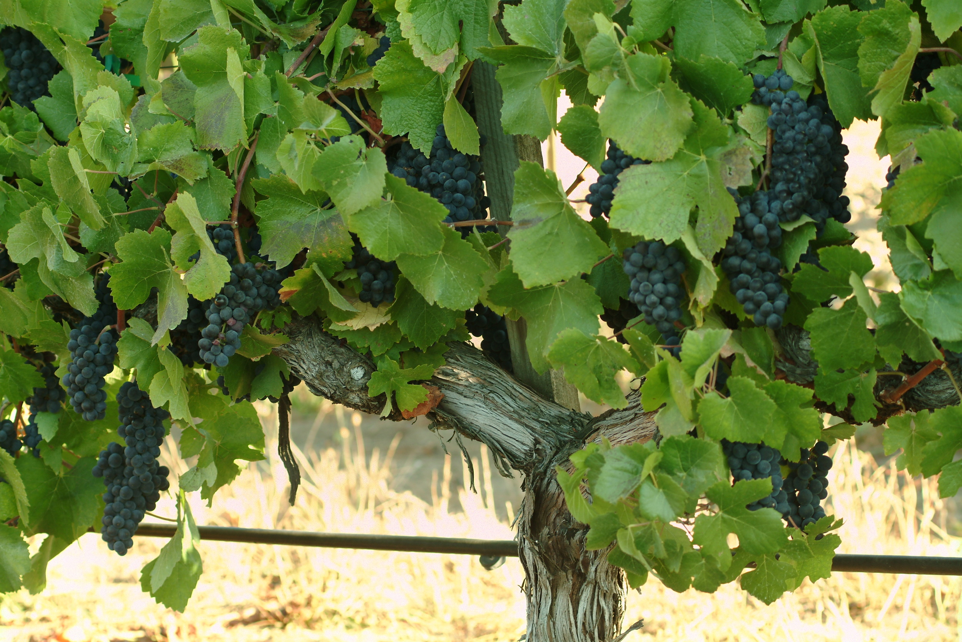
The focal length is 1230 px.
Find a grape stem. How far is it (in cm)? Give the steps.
Pixel: (237, 196)
Edge pixels: (241, 262), (255, 134)
Apparent span = √((255 − 241)² + (262 − 134)²) = 129 px
Actual span ≈ 14.1 cm
Distance from the camera = focal length × actual span / apparent span = 1230 × 14.1 / 129 = 134.4 cm
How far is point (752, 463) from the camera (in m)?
1.174
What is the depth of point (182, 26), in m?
1.379
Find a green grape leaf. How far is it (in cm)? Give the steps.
Pixel: (680, 190)
Edge pixels: (640, 234), (726, 130)
Apparent span = √((726 − 640)² + (234 − 130)²) = 135 px
Actual span ≈ 12.5 cm
Distance from the camera = focal length × actual span / apparent span = 1230 × 12.5 / 135 = 113.9 cm
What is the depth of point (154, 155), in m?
1.352
